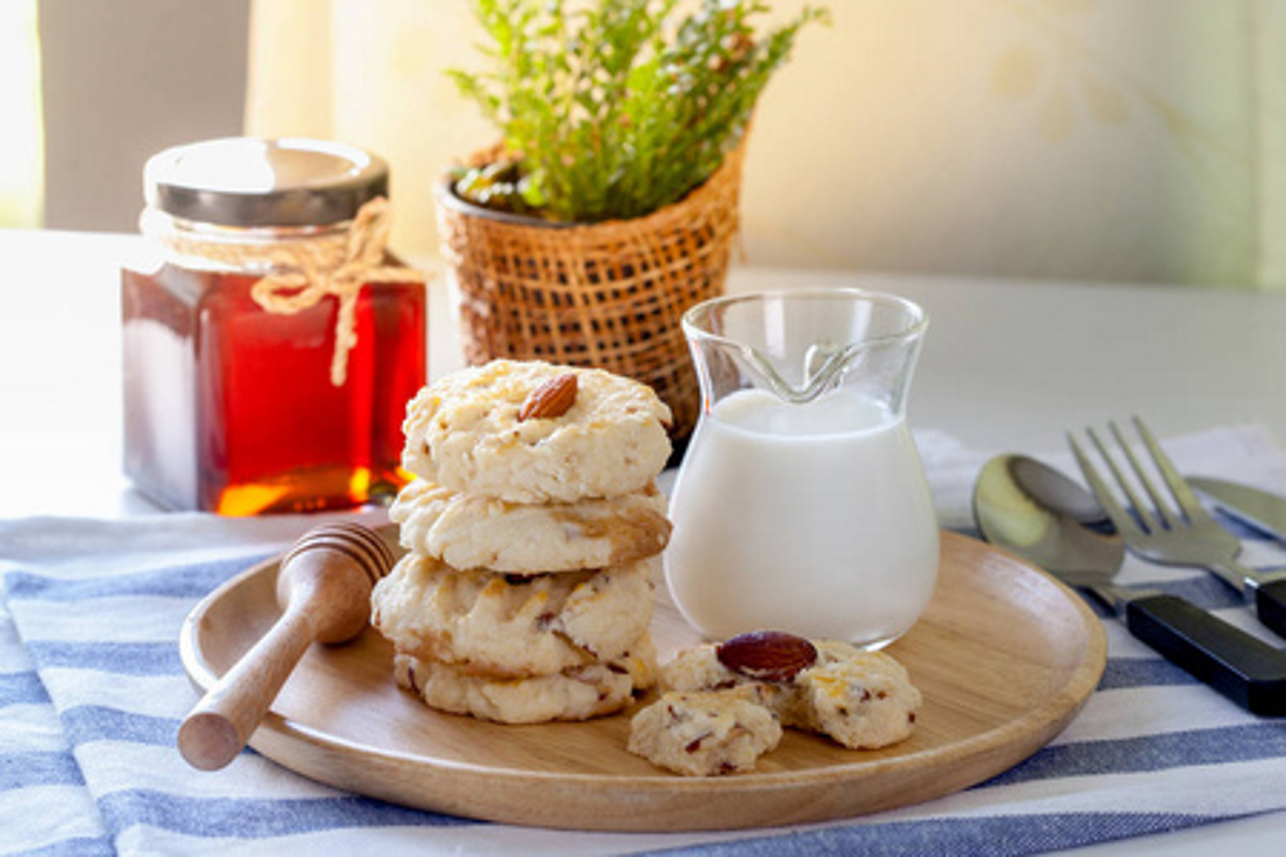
The camera depth at the almond cookie seen at <512, 615> is 66.9cm.
From the lens, the wooden honey dipper seen at <304, 621> is about 68.6cm away.
A gripper closing on the glass milk pitcher seen at <804, 469> needs an opening of about 6.3cm.
